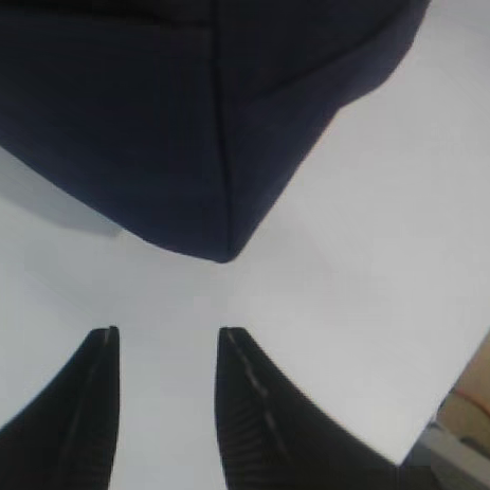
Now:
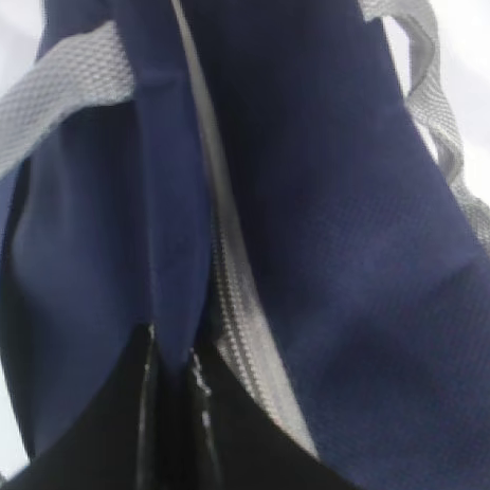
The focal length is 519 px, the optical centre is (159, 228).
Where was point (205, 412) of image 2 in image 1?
on the gripper
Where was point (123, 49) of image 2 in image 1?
out of view
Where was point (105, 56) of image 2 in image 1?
out of view
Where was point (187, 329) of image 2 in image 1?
moved
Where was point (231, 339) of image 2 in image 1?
moved
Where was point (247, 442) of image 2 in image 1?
on the gripper
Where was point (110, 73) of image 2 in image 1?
out of view
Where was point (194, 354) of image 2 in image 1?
on the gripper
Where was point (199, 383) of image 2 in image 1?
on the gripper
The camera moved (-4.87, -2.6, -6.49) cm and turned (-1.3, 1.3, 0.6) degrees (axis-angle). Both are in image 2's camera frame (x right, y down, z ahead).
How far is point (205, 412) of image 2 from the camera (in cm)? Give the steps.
Same point in image 1: it moves with the camera, so can't triangulate
Depth ≈ 8.5 cm
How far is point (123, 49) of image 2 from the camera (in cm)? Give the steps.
Same point in image 1: out of view, so can't triangulate
Depth ≈ 13.3 cm
